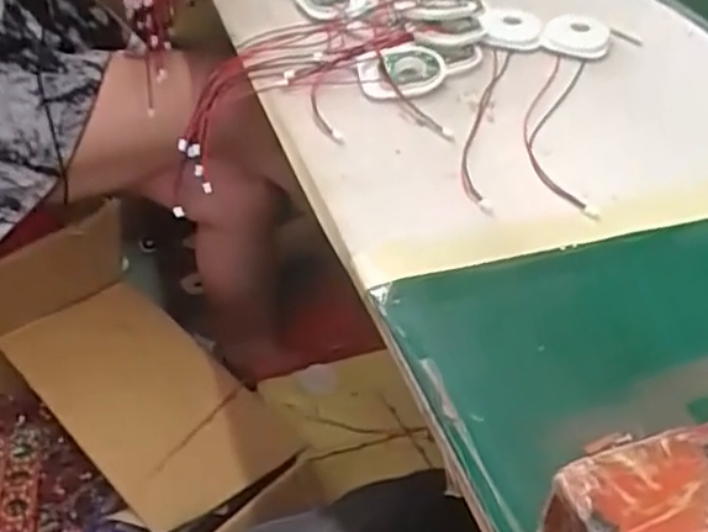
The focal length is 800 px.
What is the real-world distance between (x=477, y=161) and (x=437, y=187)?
0.037m

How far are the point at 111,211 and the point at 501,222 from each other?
59.0 cm

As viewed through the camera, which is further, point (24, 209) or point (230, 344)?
point (230, 344)

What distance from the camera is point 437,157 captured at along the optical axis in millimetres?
477

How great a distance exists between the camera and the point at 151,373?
88.3 cm

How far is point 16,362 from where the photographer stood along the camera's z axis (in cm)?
89.7

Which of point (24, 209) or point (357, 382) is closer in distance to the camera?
point (24, 209)

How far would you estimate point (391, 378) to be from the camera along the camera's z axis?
1.133 meters

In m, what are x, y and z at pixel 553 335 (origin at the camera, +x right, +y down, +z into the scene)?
(0.095, 0.033, 0.382)

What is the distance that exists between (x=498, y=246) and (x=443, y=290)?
0.153 ft

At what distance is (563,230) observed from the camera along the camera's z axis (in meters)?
0.425

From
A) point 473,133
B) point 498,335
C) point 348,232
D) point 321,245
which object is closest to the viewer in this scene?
point 498,335

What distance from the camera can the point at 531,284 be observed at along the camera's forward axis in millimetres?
404

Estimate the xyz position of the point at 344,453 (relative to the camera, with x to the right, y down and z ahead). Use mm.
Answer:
(-12, 250, 1065)

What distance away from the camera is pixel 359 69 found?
543 millimetres

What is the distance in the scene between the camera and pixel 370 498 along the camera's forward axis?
55.2 centimetres

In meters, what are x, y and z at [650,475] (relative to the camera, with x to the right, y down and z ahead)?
(0.098, 0.069, 0.267)

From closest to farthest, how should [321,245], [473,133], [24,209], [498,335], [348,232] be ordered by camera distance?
[498,335] → [348,232] → [473,133] → [24,209] → [321,245]

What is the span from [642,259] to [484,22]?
10.39 inches

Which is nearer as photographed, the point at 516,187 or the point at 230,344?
the point at 516,187

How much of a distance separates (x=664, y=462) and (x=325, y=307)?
0.848m

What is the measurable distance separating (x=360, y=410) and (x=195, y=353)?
31.5cm

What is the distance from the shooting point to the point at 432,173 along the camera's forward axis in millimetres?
468
